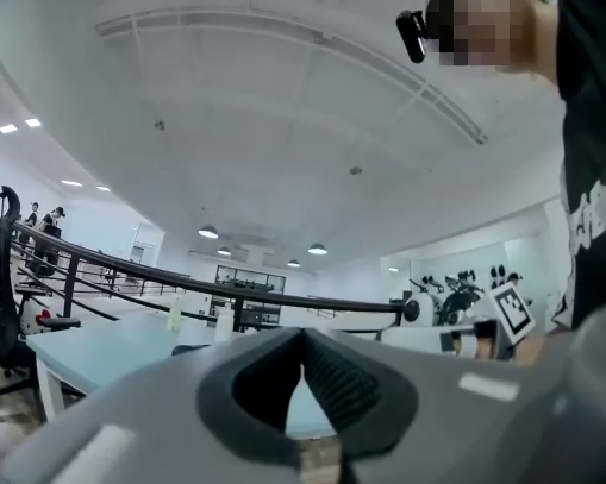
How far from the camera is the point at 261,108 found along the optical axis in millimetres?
2413

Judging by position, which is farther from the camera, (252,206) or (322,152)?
(252,206)

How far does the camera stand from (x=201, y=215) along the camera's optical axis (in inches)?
224.19

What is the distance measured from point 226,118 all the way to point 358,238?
14.072 feet

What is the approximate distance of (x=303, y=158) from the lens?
3400mm

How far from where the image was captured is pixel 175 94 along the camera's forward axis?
200.2 centimetres

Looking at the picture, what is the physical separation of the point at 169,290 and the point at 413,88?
849.3cm

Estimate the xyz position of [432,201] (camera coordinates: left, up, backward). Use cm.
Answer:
(-242.9, 75.1, -291.1)

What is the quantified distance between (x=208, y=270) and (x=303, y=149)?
20.437 ft

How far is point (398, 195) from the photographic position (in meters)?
3.765

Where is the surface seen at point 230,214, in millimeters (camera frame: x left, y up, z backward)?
(2478, 937, -5824)

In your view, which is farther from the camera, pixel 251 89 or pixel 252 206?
pixel 252 206

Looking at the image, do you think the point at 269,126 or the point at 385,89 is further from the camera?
the point at 269,126

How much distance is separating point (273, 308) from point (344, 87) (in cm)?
850.8

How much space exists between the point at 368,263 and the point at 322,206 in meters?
2.089

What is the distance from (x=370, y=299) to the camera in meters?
4.583

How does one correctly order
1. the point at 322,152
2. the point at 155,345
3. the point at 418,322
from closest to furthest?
the point at 155,345, the point at 418,322, the point at 322,152

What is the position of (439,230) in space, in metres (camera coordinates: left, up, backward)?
(-2.417, 0.204, -2.741)

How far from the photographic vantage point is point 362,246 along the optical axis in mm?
4839

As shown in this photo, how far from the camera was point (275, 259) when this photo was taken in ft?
23.766

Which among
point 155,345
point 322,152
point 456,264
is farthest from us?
point 456,264

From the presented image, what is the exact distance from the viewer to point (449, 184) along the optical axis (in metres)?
2.601

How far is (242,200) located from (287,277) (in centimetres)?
428.9
